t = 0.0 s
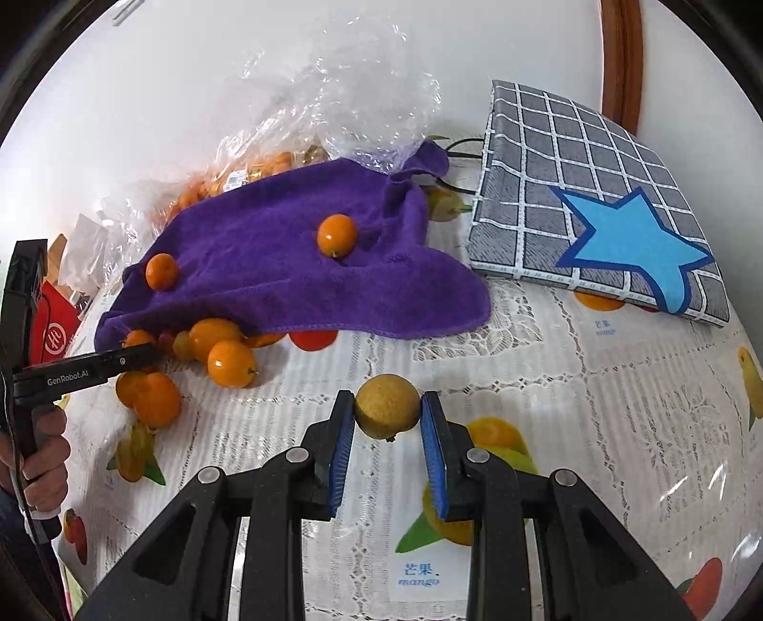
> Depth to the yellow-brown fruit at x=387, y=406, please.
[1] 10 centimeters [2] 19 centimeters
1
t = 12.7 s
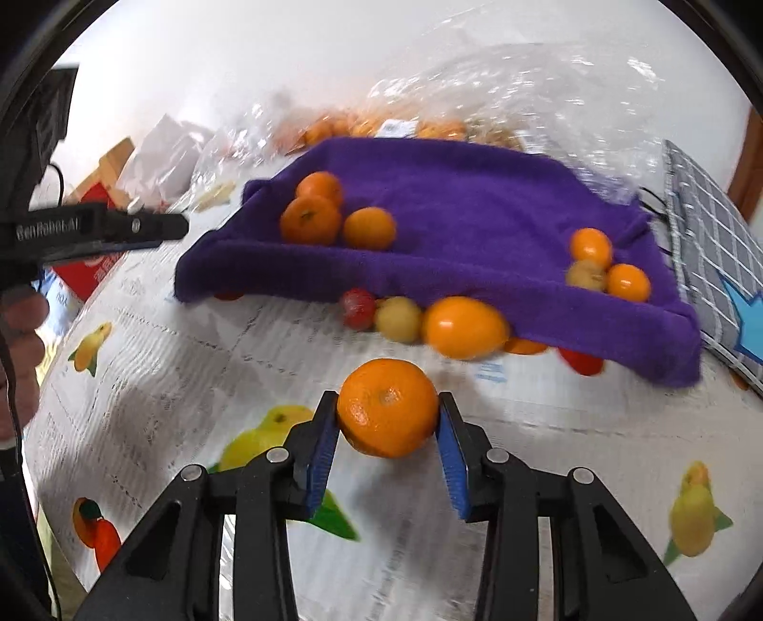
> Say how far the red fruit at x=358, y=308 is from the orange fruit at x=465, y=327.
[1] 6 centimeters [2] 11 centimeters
1
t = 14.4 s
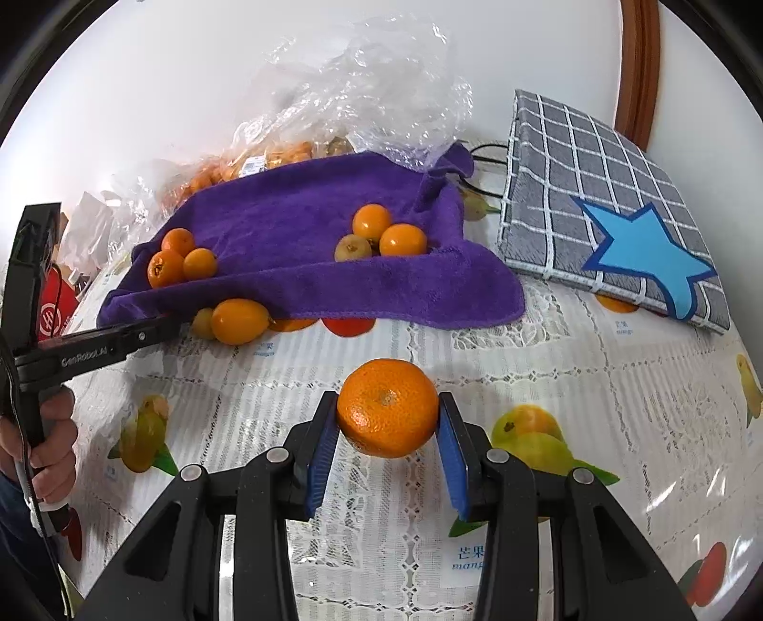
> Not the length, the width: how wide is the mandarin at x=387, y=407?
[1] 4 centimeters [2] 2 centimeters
1
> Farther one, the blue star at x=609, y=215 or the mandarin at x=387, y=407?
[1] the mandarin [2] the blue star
2
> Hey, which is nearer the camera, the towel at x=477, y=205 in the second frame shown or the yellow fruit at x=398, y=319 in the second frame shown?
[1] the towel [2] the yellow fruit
2
